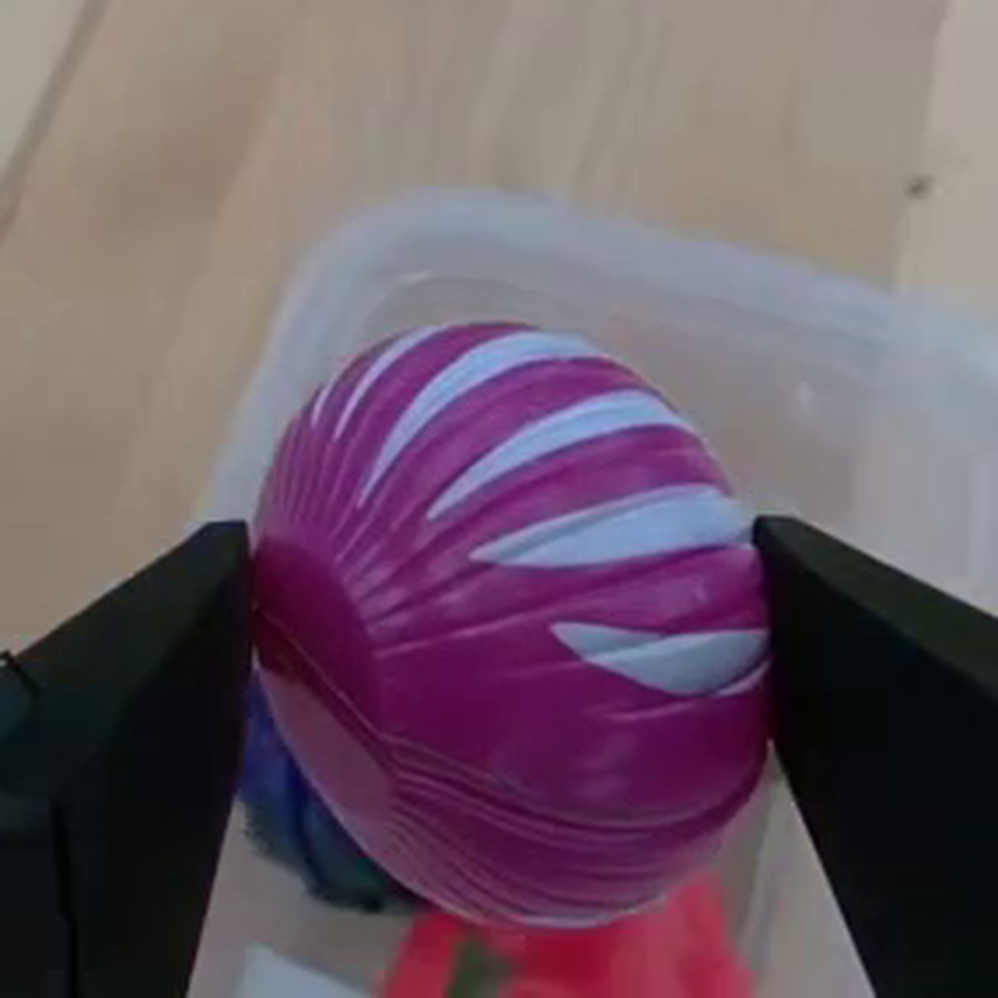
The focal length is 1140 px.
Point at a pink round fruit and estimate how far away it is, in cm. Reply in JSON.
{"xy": [506, 562], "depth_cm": 8.8}
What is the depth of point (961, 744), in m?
0.072
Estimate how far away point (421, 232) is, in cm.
18.7
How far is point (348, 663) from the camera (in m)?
0.094
